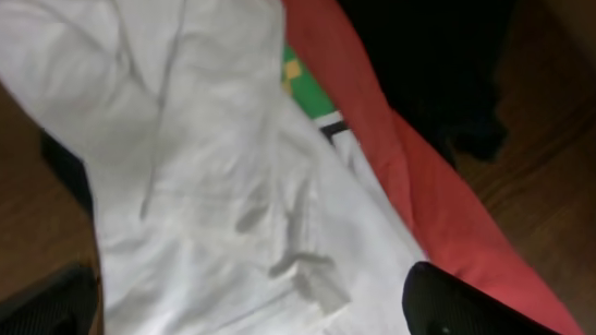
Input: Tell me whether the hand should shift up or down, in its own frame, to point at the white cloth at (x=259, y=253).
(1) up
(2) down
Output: 2
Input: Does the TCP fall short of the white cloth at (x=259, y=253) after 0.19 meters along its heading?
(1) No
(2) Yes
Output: 1
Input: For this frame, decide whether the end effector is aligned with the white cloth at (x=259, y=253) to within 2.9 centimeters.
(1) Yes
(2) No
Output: 2
